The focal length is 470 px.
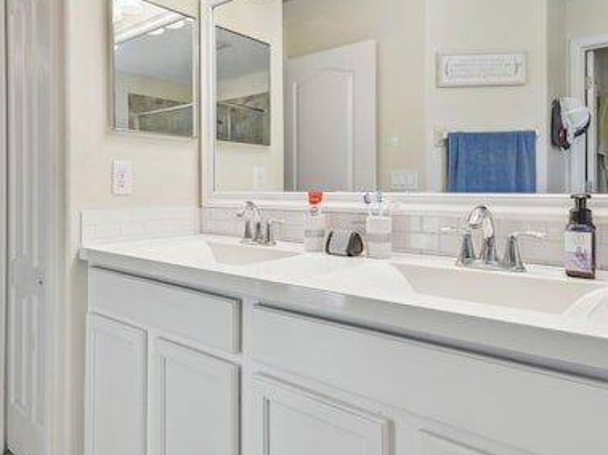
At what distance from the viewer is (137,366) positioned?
126 cm

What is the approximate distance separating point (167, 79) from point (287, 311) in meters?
1.15

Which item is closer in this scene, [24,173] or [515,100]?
[515,100]

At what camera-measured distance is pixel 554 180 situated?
1204 millimetres

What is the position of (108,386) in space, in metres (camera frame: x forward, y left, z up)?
(1.35, 0.59, -0.48)

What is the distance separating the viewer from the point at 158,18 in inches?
64.8

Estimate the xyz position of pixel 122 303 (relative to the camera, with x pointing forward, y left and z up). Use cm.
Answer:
(130, 53, -22)

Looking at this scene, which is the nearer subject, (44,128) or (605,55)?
(605,55)

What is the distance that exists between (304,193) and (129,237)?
0.63 metres

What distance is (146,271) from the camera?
1205 mm

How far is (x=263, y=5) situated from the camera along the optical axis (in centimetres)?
170

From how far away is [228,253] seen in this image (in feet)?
5.05

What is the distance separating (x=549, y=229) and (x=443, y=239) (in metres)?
0.24

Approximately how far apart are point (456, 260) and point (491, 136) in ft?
1.09

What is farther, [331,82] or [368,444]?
[331,82]

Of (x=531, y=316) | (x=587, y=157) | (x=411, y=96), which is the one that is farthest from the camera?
(x=411, y=96)

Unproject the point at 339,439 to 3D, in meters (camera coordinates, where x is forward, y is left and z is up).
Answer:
(0.89, -0.06, -0.39)

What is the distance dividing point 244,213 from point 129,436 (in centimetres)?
79

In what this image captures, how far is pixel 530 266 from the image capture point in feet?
3.86

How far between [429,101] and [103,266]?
108 cm

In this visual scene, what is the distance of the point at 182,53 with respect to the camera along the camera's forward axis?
1.75 meters

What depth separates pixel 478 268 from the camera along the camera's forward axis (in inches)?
45.6

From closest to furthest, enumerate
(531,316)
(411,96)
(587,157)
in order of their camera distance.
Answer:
(531,316), (587,157), (411,96)
